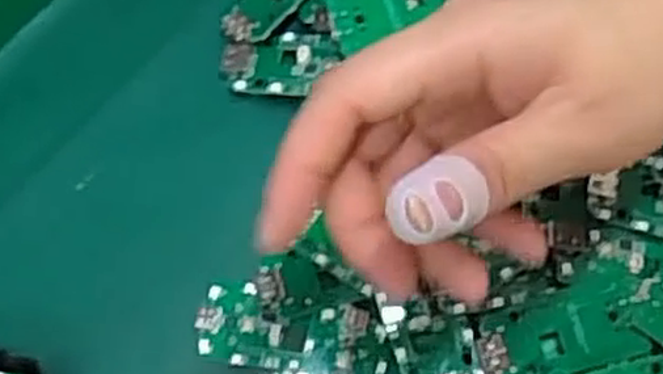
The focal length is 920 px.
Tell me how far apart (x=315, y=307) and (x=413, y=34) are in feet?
0.466

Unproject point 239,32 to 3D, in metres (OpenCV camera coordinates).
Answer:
(-0.039, -0.065, 0.394)

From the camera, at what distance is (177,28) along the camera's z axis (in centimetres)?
40.1

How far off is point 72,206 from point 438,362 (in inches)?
6.21

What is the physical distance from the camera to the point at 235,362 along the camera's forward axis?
35.0 cm

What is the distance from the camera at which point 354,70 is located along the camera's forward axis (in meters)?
0.241

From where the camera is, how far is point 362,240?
265 mm

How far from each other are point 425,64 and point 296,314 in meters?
0.144

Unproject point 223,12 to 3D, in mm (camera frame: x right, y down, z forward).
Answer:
(-47, -76, 405)

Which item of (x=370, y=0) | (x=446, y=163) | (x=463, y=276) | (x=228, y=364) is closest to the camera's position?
(x=446, y=163)

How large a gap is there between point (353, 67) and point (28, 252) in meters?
0.183

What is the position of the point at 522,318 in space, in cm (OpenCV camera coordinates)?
(7.2, 4.9, 34.4)

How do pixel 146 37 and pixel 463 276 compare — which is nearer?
pixel 463 276

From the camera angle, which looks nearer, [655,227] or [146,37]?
[655,227]

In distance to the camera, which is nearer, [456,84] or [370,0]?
[456,84]

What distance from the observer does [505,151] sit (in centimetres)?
23.2

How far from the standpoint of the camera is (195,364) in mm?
350

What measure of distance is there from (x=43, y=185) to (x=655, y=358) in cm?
24.8

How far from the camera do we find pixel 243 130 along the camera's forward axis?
15.41 inches

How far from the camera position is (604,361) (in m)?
0.339

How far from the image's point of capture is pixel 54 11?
400mm

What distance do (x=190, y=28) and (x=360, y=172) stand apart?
16.7 cm

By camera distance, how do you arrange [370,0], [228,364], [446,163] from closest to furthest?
[446,163] → [228,364] → [370,0]
